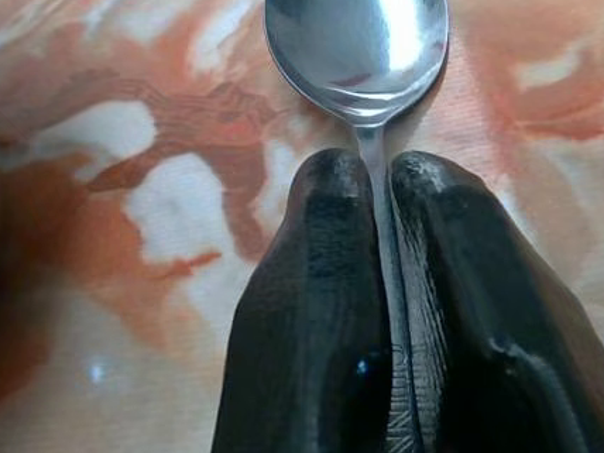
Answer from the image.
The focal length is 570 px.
* **the metal spoon located at (359, 7) distance from lens:** 11.4cm
* **the surface at (17, 133) distance from lens:** 14.6cm
* **the surface at (68, 297) distance from lens:** 11.3cm
* **the surface at (244, 28) distance from lens:** 14.5cm
